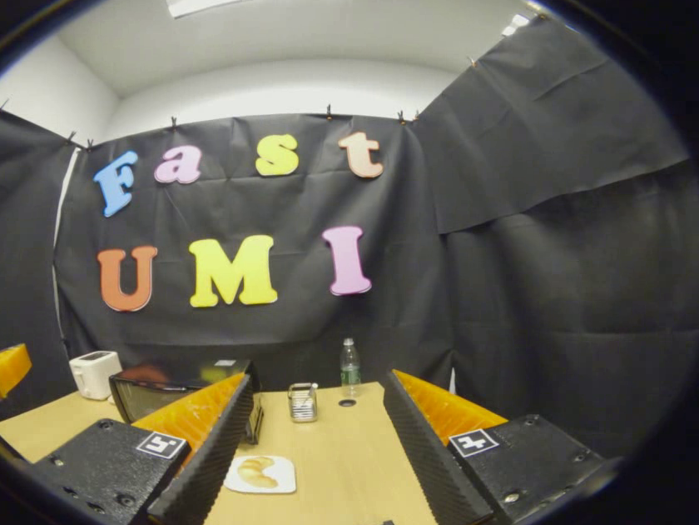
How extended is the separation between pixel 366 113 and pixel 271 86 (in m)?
0.615

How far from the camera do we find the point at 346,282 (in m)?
1.028

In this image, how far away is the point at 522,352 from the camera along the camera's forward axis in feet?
2.243

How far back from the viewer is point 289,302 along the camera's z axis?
0.979 metres

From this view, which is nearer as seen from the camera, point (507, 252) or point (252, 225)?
point (507, 252)

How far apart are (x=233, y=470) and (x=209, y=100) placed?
1.830 metres

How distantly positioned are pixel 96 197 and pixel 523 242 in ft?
5.899

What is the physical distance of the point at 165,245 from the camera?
903 millimetres

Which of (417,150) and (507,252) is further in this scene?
(417,150)

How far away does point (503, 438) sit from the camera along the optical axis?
62 mm

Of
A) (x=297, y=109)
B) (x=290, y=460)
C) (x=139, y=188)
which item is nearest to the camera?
(x=290, y=460)

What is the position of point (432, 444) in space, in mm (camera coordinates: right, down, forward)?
(33, 73, 72)

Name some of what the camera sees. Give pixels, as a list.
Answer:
- white square plate (280, 484)

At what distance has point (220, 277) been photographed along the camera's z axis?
943mm

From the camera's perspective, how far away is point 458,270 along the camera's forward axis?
1019mm

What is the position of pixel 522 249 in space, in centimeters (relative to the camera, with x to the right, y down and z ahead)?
(53.9, -5.1, 70.6)

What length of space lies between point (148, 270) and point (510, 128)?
1489mm

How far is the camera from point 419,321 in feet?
3.402
